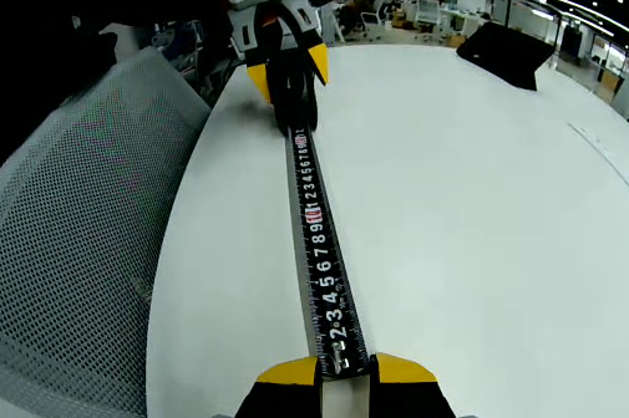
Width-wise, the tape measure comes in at 3 cm.
